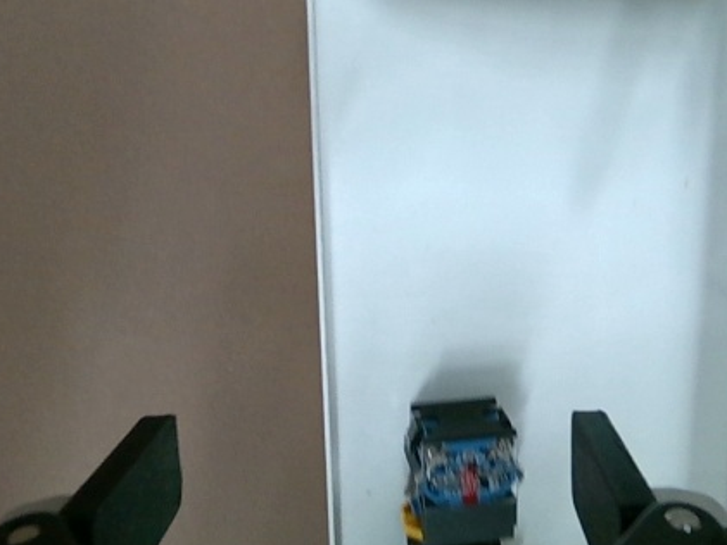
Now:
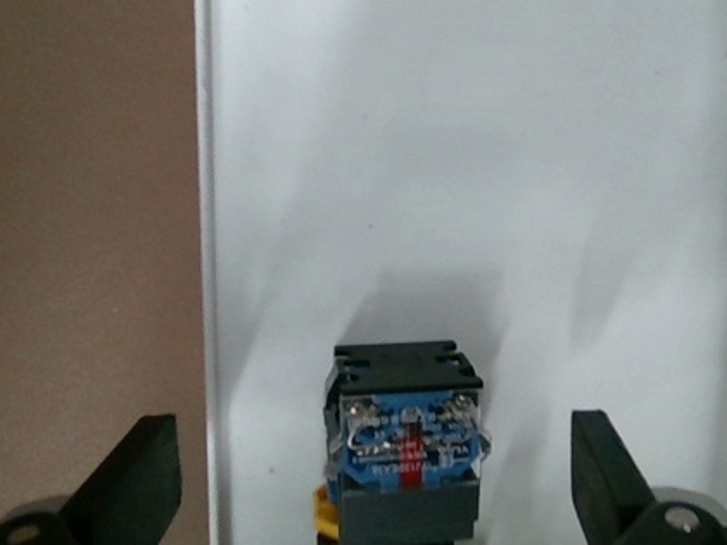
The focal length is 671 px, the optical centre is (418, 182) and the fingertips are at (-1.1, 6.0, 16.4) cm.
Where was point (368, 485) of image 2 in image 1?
[441, 504]
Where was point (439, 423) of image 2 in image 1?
[487, 460]
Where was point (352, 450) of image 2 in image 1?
[430, 480]
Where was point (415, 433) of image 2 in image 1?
[472, 467]
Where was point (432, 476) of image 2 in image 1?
[484, 497]
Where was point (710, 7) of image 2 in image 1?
[671, 155]
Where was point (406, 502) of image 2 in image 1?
[467, 514]
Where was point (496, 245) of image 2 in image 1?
[522, 328]
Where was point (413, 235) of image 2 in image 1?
[463, 325]
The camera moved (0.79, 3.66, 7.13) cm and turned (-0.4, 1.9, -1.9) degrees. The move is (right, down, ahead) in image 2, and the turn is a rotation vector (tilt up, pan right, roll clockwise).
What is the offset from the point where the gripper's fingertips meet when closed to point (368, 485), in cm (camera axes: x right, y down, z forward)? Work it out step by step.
Match in image 1: (441, 504)
Lens distortion: small
With the camera's turn undone = (441, 504) rotated by (0.4, -1.9, 1.9) degrees = (408, 498)
Parallax in x = 408 - 368 = 40 px
Pixels from centre = 408 - 418 = -10 px
Depth = (focal length * move right - pixels from centre * move ahead) / parallax = (671 * 0.79 - (-10) * 7.13) / 40 = (530.09 - (-71.3)) / 40 = 601.39 / 40 = 15.0 cm
Right of the camera = (x - centre x) * depth / focal length = (368 - 418) * 15.0 / 671 = -1.1 cm
Down from the camera = (y - centre y) * depth / focal length = (485 - 182) * 15.0 / 671 = 6.8 cm
Offset = (right, down, depth) - fingertips = (-1.1, 6.8, 15.0) - (-1.1, 6.0, 16.4) = (0.0, 0.8, -1.4) cm
Between the fingers? yes
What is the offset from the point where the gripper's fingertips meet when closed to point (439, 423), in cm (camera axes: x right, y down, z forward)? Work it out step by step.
Match in image 1: (487, 460)
Lens distortion: small
With the camera's turn undone = (487, 460) rotated by (0.4, -1.9, 1.9) degrees = (455, 456)
Parallax in y = 456 - 423 = 33 px
Pixels from centre = 456 - 182 = 274 px
Depth = (focal length * move down - pixels from centre * move ahead) / parallax = (671 * 3.66 - 274 * 7.13) / 33 = (2455.86 - 1953.62) / 33 = 502.24 / 33 = 15.2 cm
Right of the camera = (x - centre x) * depth / focal length = (439 - 418) * 15.2 / 671 = 0.5 cm
Down from the camera = (y - centre y) * depth / focal length = (423 - 182) * 15.2 / 671 = 5.5 cm
Offset = (right, down, depth) - fingertips = (0.5, 5.5, 15.2) - (-1.1, 6.0, 16.4) = (1.6, -0.5, -1.2) cm
Between the fingers? yes
